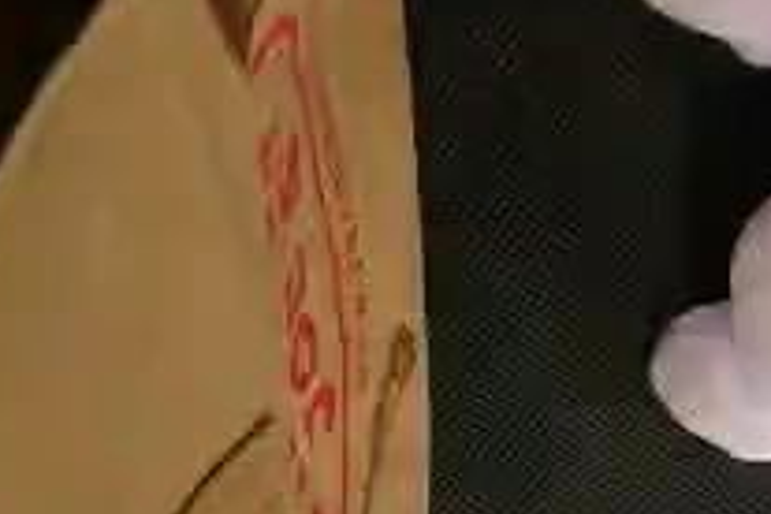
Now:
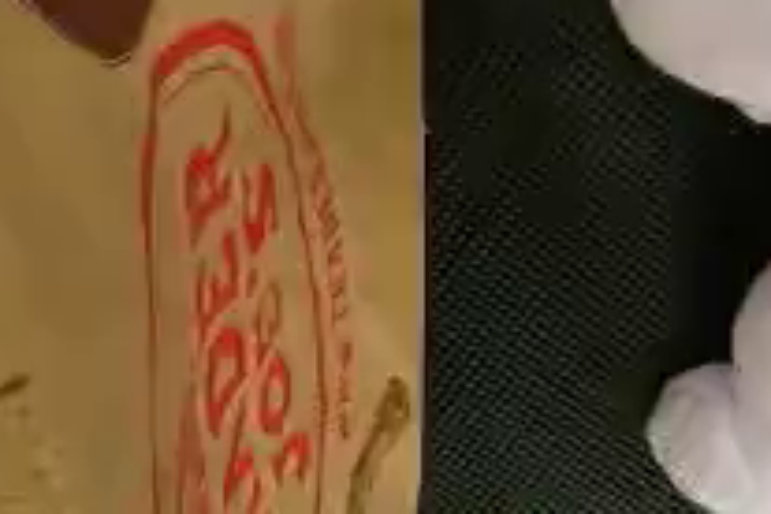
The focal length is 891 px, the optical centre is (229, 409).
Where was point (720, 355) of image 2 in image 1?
[718, 294]
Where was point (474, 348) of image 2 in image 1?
[485, 292]
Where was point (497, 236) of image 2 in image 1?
[507, 184]
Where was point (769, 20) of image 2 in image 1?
out of view
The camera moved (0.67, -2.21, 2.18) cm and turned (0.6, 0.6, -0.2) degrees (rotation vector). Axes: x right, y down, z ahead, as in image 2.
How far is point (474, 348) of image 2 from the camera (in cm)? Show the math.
Match in image 1: (485, 292)
Lens distortion: small
Without the rotation = (485, 292) rotated by (-0.6, -0.6, 0.2) degrees = (475, 303)
Parallax in y = 303 - 348 = -45 px
Pixels from centre = 303 - 409 = -106 px
Depth = (focal length * move down - pixels from centre * move ahead) / parallax = (891 * (-2.21) - (-106) * 2.18) / (-45) = (-1969.11 - (-231.08)) / (-45) = -1738.03 / (-45) = 38.6 cm
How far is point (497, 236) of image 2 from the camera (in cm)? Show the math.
Match in image 1: (507, 184)
Lens distortion: small
Without the rotation = (507, 184) rotated by (-0.6, -0.6, 0.2) degrees = (497, 196)
Parallax in y = 196 - 236 = -40 px
Pixels from centre = 196 - 409 = -213 px
Depth = (focal length * move down - pixels from centre * move ahead) / parallax = (891 * (-2.21) - (-213) * 2.18) / (-40) = (-1969.11 - (-464.34)) / (-40) = -1504.77 / (-40) = 37.6 cm
